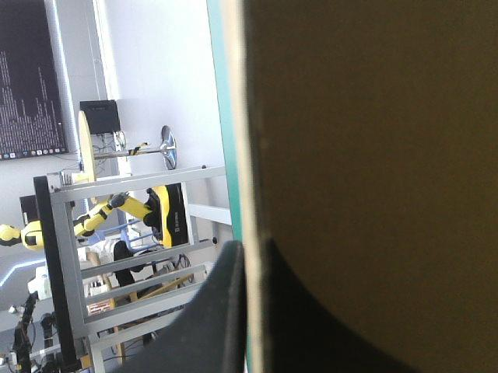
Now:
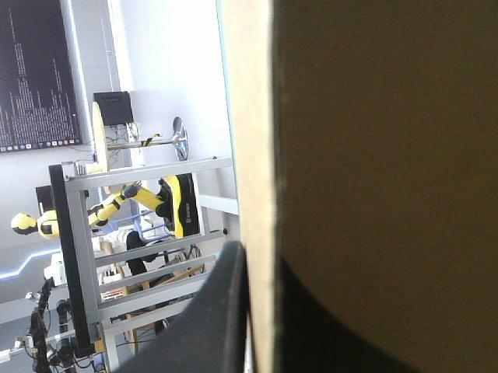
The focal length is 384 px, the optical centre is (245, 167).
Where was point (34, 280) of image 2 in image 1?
[18, 293]
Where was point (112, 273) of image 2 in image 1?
[99, 284]
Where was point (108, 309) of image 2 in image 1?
[95, 323]
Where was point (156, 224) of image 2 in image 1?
[144, 234]
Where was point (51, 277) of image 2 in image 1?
[36, 291]
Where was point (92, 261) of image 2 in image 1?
[78, 273]
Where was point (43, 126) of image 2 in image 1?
[27, 135]
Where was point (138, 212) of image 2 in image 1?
[126, 221]
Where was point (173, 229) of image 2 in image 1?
[161, 239]
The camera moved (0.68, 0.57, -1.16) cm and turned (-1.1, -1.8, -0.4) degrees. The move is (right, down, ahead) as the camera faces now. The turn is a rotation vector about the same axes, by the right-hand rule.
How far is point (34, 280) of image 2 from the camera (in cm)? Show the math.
Match in image 1: (18, 293)
Lens distortion: small
Without the rotation = (18, 293) rotated by (1.1, 1.8, 0.4) degrees = (34, 281)
Disparity in y = 281 - 280 = 1 px, too small to triangulate
Depth ≈ 435.3 cm
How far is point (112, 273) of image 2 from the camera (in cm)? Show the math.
Match in image 1: (99, 284)
Lens distortion: small
Without the rotation = (99, 284) rotated by (1.1, 1.8, 0.4) degrees = (113, 274)
Disparity in x = 113 - 112 = 1 px, too small to triangulate
Depth ≈ 286.2 cm
